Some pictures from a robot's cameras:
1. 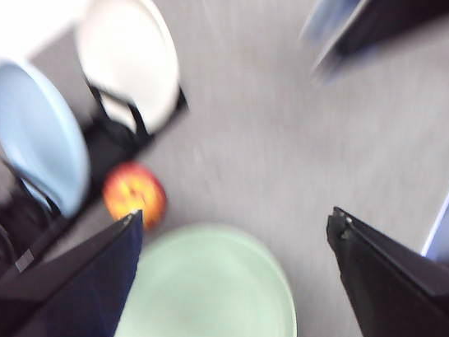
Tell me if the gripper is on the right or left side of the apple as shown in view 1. right
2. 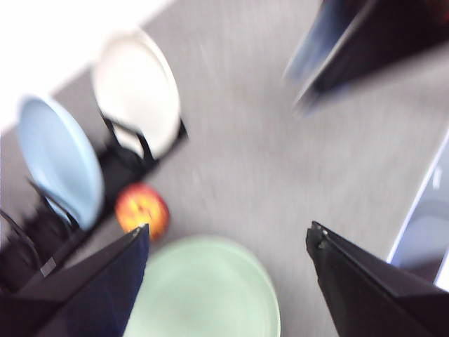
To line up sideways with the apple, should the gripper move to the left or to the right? left
